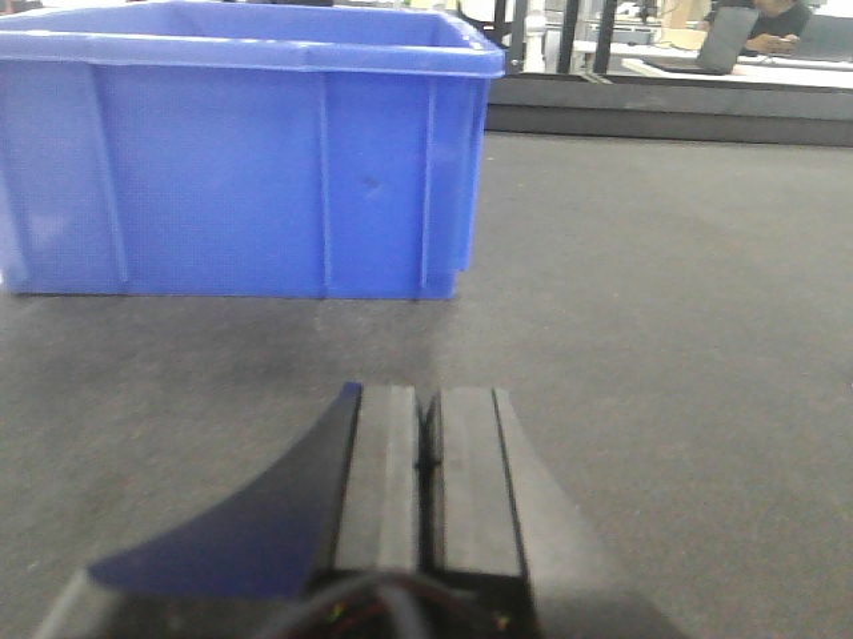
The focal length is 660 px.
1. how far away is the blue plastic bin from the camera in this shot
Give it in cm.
39.9 cm
